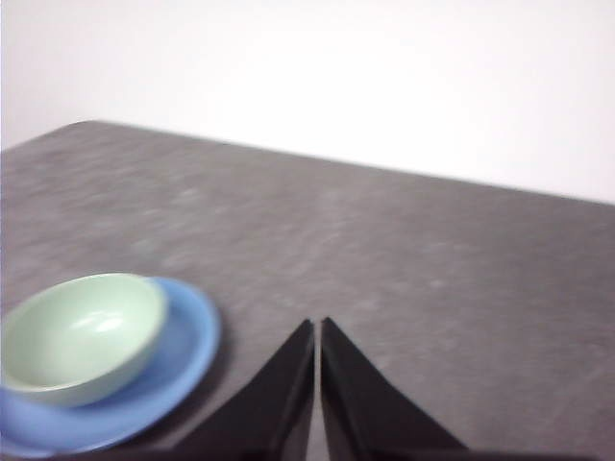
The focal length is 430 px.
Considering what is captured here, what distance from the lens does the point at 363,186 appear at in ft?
2.349

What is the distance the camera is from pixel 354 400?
8.0 centimetres

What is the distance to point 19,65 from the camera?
37.89 inches

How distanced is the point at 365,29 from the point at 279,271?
39.7cm

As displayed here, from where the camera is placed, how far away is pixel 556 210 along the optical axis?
651 mm

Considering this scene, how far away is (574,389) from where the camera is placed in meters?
0.391

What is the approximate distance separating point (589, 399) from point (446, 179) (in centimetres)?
42.7

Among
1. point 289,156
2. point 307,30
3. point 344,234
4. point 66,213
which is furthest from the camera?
point 289,156

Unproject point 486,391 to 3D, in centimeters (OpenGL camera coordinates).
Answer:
(15.3, -14.5, -38.9)

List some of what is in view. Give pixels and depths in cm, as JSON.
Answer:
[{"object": "plate", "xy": [187, 340], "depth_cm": 43.4}]

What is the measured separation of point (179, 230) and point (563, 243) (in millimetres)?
524

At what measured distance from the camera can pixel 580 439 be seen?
350mm

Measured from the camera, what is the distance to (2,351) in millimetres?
357

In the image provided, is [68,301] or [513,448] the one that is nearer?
[513,448]

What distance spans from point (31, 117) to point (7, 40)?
17.8cm

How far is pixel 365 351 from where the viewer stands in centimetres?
42.7

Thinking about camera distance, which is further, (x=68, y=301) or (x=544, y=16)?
(x=544, y=16)

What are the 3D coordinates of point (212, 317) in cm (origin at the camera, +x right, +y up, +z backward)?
(-10.2, -8.8, -43.0)
